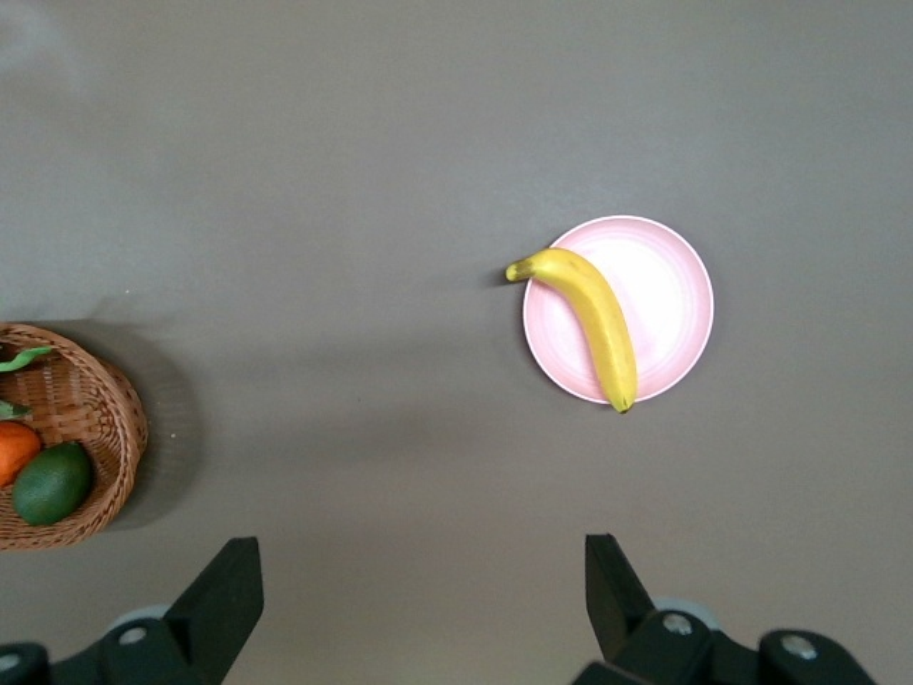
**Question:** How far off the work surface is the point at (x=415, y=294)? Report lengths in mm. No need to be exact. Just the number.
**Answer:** 0

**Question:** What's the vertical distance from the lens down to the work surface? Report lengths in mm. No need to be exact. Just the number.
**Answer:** 600

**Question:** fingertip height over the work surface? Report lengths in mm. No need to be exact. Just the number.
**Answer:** 447

